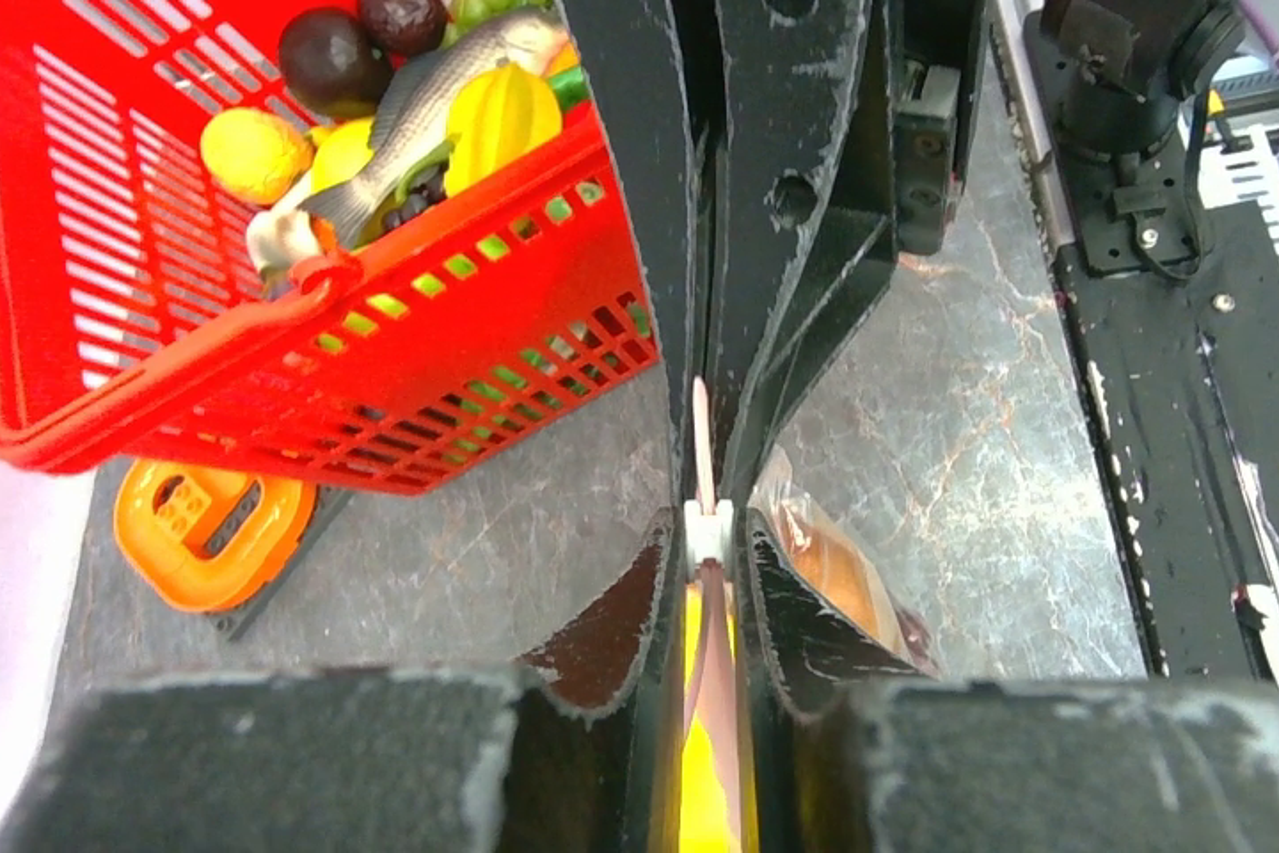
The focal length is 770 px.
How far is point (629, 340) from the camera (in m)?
0.438
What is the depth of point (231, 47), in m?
0.470
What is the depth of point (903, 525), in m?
0.435
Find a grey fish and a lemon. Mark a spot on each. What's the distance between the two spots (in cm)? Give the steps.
Grey fish: pixel (523, 36), depth ≈ 45.7 cm
Lemon: pixel (256, 150), depth ≈ 47.9 cm
Difference across the image ≈ 18.4 cm
Depth difference = 47.9 - 45.7 = 2.2 cm
Total distance = √(difference across the image² + depth difference²) = √(18.4² + 2.2²) = 18.5 cm
